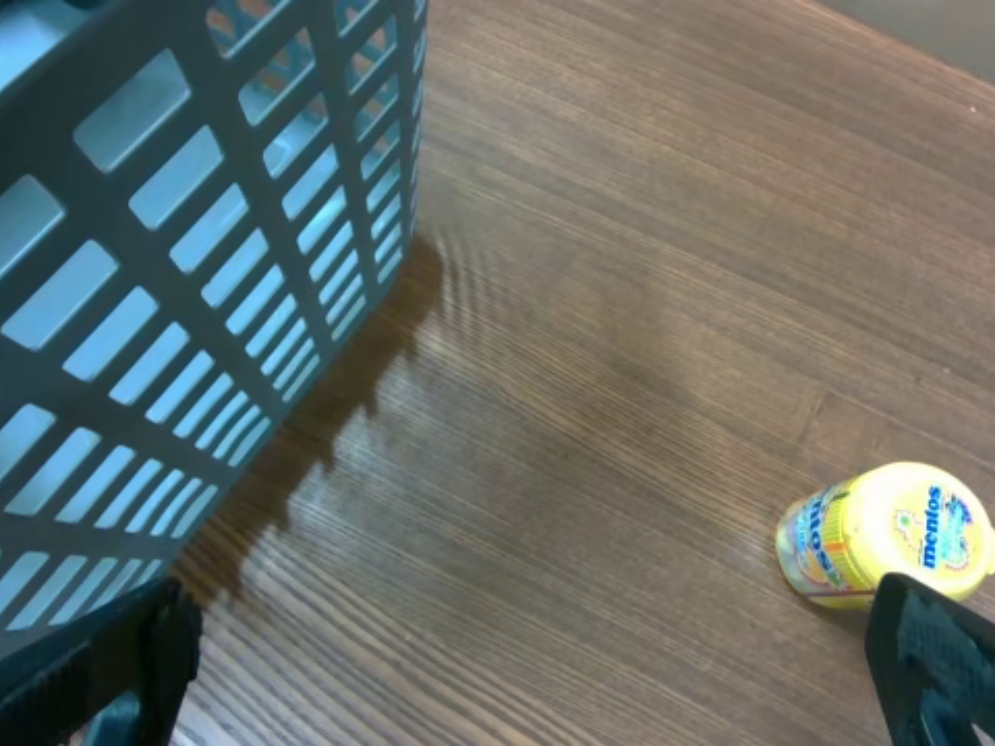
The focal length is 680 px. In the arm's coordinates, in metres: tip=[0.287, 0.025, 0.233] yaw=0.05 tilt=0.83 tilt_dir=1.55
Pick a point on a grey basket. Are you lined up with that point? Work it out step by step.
Grey basket: pixel (144, 156)
Where the gripper would land if it went straight down: (491, 628)
Error right in the picture: about -0.081 m
Error up in the picture: about 0.090 m
Picture right, in the arm's axes = (cos(yaw), sin(yaw)) = (cos(0.05), sin(0.05)) = (0.999, 0.050)
Picture up, in the arm's axes = (-sin(yaw), cos(yaw)) = (-0.050, 0.999)
Move = error right * picture right + error up * picture up = -0.081 * (0.999, 0.050) + 0.090 * (-0.050, 0.999) = (-0.085, 0.086) m
Goal = tip + move = (0.287, 0.025) + (-0.085, 0.086) = (0.202, 0.111) m
Distance to move = sqrt((-0.085)^2 + 0.086^2) = 0.121 m
Lined up (within 0.02 m)? 0.121 >= 0.02, so no
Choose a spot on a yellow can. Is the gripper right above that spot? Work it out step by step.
Yellow can: pixel (894, 521)
Where the gripper would land if it went straight down: (491, 628)
Error right in the picture: about 0.154 m
Error up in the picture: about 0.039 m
Picture right, in the arm's axes = (cos(yaw), sin(yaw)) = (cos(0.05), sin(0.05)) = (0.999, 0.050)
Picture up, in the arm's axes = (-sin(yaw), cos(yaw)) = (-0.050, 0.999)
Move = error right * picture right + error up * picture up = 0.154 * (0.999, 0.050) + 0.039 * (-0.050, 0.999) = (0.152, 0.047) m
Goal = tip + move = (0.287, 0.025) + (0.152, 0.047) = (0.439, 0.072) m
Distance to move = sqrt(0.152^2 + 0.047^2) = 0.159 m
Lined up (within 0.02 m)? 0.159 >= 0.02, so no
